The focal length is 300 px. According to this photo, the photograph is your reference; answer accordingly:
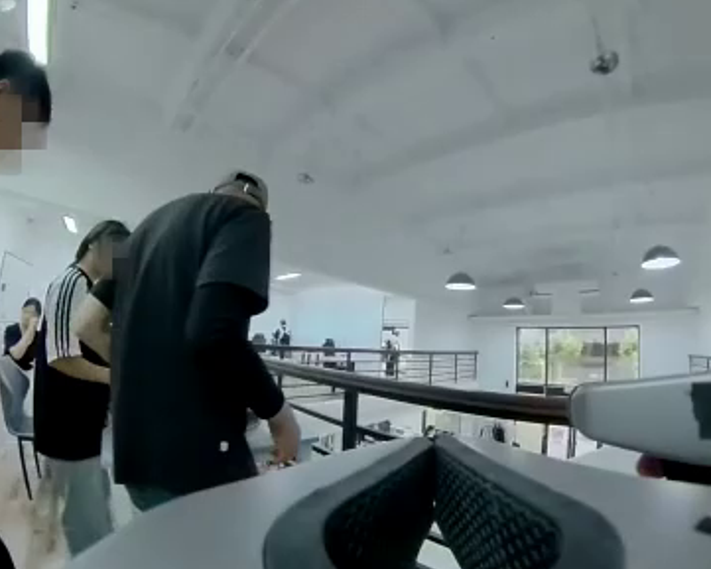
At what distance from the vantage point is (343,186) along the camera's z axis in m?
4.649

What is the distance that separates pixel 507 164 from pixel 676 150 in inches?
88.03

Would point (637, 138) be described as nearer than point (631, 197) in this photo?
Yes

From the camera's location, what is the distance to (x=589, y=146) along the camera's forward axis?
267.1cm

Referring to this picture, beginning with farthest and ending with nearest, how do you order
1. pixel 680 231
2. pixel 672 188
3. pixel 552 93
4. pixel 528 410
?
1. pixel 680 231
2. pixel 672 188
3. pixel 552 93
4. pixel 528 410

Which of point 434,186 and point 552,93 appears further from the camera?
point 434,186

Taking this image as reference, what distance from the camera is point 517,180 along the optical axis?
12.178 feet

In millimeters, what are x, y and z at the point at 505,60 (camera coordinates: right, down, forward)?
(1191, -2020, 2042)

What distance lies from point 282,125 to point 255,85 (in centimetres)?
64.6

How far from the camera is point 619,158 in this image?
2.641 metres

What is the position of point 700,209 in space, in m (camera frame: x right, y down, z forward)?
(5.356, -1.343, 2.688)

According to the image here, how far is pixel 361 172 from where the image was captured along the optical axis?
4228mm

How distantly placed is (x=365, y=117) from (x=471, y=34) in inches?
58.30

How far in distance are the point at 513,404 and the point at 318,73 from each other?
10.177 feet

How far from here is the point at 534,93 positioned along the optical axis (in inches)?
90.39

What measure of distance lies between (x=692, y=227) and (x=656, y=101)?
336.4 cm

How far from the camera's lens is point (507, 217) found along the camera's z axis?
15.432 ft

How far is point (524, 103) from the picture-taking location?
2.448 metres

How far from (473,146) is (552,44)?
159.5 cm

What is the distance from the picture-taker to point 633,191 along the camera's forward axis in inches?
120.11

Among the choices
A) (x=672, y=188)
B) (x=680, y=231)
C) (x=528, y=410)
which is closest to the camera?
(x=528, y=410)

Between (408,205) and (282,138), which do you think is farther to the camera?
(408,205)

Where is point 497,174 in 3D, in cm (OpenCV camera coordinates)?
(190.8, -158.3, 369.2)
